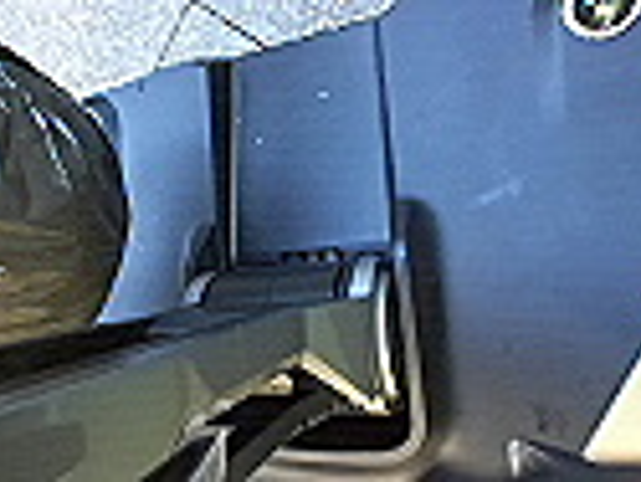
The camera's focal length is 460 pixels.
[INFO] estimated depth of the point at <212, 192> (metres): 0.517
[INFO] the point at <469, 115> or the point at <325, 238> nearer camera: point at <469, 115>
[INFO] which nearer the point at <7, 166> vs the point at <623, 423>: point at <7, 166>
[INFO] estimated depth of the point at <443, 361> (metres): 0.406
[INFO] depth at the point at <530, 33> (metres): 0.395
